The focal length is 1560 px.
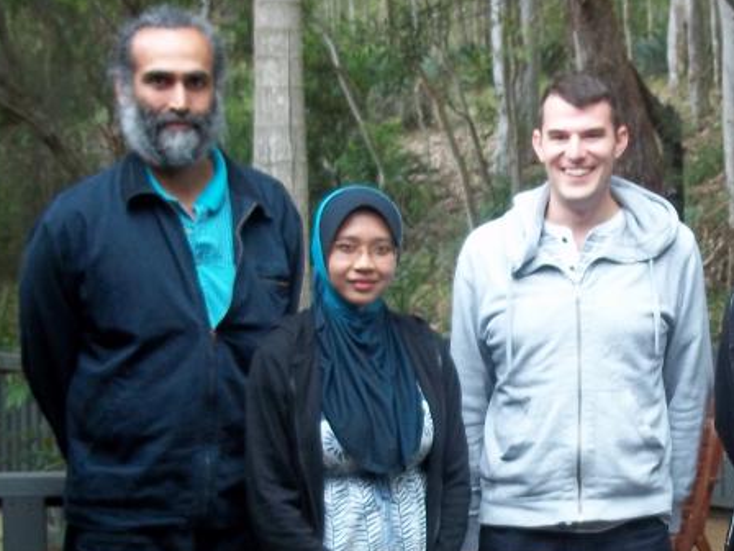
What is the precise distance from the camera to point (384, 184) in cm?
1547

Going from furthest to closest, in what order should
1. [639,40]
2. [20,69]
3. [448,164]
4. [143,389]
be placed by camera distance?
[639,40] > [448,164] > [20,69] > [143,389]

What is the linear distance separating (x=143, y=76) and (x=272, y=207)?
0.37 meters

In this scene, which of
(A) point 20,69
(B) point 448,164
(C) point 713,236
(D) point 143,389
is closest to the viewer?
(D) point 143,389

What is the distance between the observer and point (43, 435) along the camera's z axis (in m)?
10.3

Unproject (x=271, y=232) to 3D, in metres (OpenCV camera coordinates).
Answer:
(-0.20, -0.09, 3.27)

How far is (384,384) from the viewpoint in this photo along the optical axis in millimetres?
3149

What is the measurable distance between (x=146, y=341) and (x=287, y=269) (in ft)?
1.16

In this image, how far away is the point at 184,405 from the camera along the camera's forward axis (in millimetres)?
3080

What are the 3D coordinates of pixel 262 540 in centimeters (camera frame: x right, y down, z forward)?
(-20, 51, 302)

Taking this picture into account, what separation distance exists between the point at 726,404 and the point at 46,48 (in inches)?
295

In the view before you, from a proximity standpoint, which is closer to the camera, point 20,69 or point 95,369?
point 95,369

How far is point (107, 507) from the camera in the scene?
3.09 meters

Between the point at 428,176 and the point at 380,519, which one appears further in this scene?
the point at 428,176

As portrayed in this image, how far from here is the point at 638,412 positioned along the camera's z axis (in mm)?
3282

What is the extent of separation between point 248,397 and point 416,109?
22.0 m

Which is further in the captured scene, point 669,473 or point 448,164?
point 448,164

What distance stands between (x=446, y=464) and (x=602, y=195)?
2.25 ft

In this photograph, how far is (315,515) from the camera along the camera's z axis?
120 inches

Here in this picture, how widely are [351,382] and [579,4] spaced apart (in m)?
7.42

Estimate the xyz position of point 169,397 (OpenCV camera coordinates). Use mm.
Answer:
(-379, 236, 3074)

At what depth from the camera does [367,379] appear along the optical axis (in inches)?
123

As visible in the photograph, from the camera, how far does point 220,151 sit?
11.0ft
